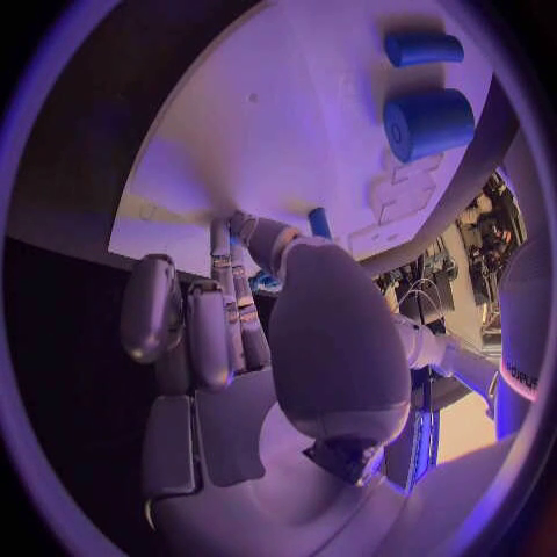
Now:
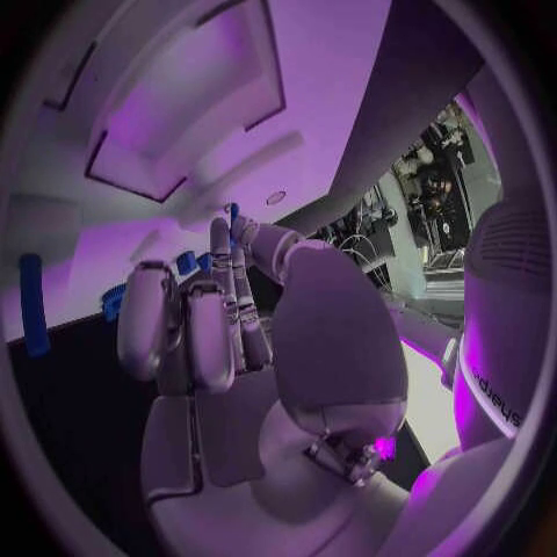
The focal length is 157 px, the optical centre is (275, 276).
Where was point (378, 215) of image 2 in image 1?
[440, 266]
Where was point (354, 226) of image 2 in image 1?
[419, 274]
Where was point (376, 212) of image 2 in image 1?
[438, 263]
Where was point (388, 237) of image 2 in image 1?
[448, 290]
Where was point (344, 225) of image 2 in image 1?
[410, 271]
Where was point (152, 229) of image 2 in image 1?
[341, 236]
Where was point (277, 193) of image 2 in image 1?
[392, 235]
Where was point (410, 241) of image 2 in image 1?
[469, 298]
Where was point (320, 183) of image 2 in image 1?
[411, 233]
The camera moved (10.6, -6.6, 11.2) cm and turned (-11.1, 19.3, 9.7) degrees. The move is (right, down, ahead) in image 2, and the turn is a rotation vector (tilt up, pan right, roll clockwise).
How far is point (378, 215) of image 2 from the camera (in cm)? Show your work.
In image 1: (440, 266)
Lens distortion: too large to triangulate
Estimated depth ≈ 131.9 cm
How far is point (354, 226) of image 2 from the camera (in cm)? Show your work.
In image 1: (419, 274)
Lens distortion: too large to triangulate
Estimated depth ≈ 65.2 cm
